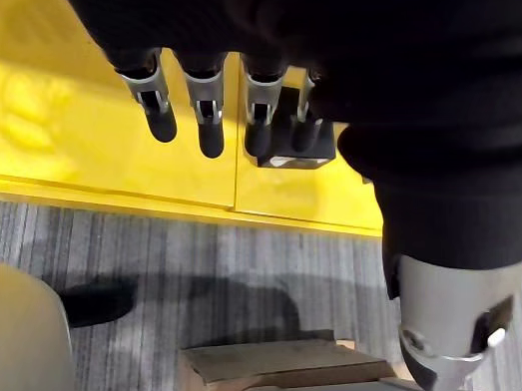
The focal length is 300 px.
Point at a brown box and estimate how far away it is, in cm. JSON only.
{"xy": [216, 373], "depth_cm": 40.1}
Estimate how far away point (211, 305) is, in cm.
55.1
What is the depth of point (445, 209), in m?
0.075
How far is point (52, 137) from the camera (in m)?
0.314
